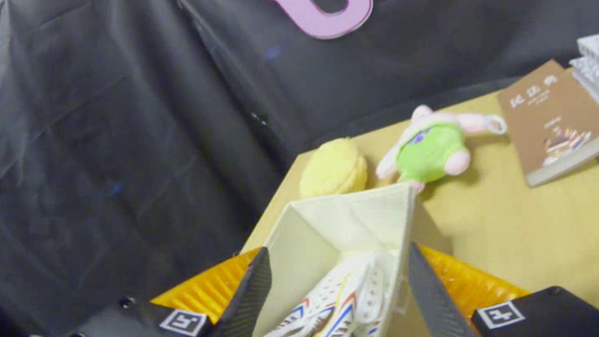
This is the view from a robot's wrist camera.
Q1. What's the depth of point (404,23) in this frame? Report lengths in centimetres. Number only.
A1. 63.6

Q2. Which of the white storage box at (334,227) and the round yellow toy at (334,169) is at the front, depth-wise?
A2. white storage box

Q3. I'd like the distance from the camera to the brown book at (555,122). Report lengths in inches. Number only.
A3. 11.7

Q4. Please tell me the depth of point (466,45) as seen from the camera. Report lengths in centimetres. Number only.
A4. 60.3

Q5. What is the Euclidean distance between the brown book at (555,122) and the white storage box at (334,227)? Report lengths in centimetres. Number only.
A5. 42.0

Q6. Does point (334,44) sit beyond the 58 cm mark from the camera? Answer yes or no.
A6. Yes

